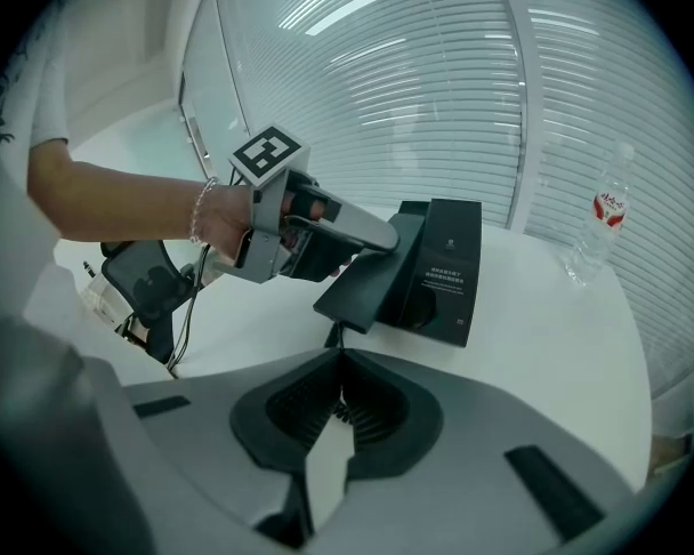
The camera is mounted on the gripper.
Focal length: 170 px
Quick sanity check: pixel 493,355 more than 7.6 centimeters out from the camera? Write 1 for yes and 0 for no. 1
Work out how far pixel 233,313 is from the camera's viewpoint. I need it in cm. I'd estimate 34.2 centimeters.
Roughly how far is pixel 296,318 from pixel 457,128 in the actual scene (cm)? It's about 51.1 centimeters.
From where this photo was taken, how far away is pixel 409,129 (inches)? 12.7 inches or so.
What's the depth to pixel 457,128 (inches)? About 10.2 inches from the camera.
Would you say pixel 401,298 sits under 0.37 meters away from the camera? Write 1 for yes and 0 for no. 1
